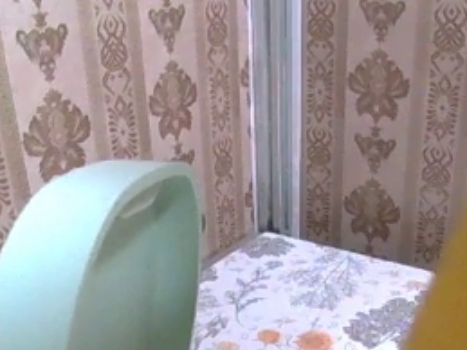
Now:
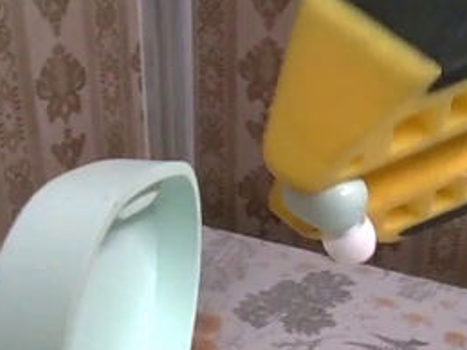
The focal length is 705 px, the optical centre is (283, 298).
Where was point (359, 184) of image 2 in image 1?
moved
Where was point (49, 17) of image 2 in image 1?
[163, 34]
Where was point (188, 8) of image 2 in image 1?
[298, 22]
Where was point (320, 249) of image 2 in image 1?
[431, 268]
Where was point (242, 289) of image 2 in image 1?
[350, 307]
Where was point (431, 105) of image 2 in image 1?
moved
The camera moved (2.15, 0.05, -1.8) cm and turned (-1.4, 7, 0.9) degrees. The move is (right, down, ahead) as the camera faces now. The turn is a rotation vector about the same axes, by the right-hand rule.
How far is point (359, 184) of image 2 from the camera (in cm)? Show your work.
Same point in image 1: it moved, so can't triangulate
Estimated depth ≈ 15.4 cm
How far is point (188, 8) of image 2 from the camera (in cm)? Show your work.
Same point in image 1: (298, 22)
Lens distortion: small
With the camera's turn undone = (298, 22) rotated by (1.4, -7, -0.9) degrees = (207, 1)
Shift in x = 207 − 188 = 19 px
Pixels from centre = 207 − 283 = -76 px
Depth = (focal length × move right − pixels from centre × move ahead) / shift = (705 × 2.15 − (-76) × (-1.8)) / 19 = (1515.75 − 136.8) / 19 = 1378.95 / 19 = 72.6 cm
